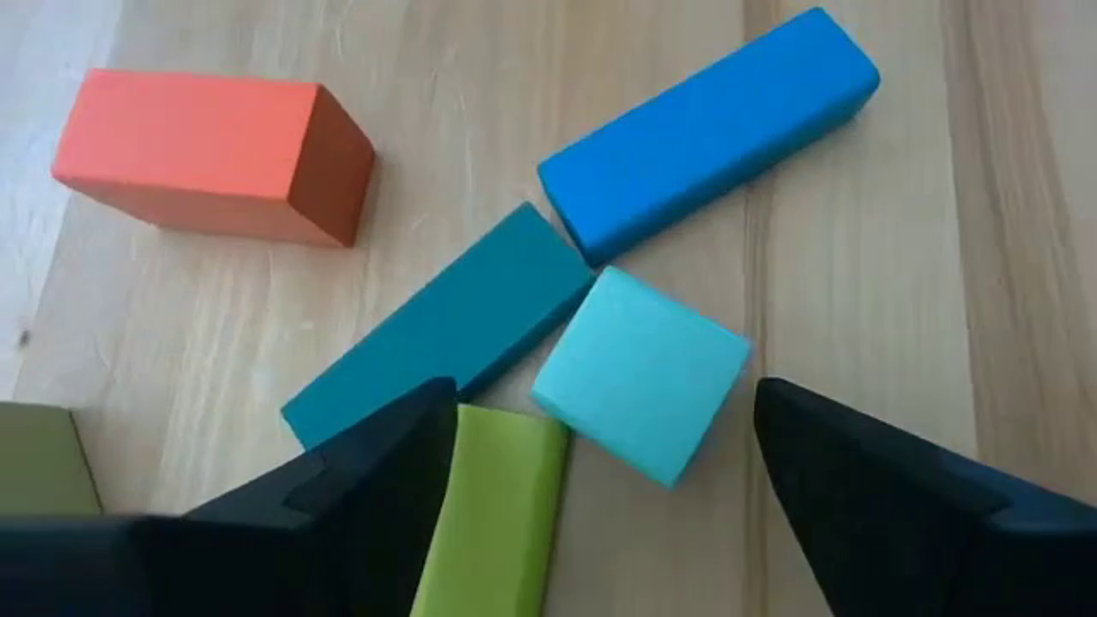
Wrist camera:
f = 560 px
(1) Given the cube near column 640, row 372 and the teal bar near column 443, row 350, return the one farther from the camera.
Solution: The teal bar.
(2) I'm about to grab the cube near column 640, row 372. How wide is it?
Solution: 3.0 cm.
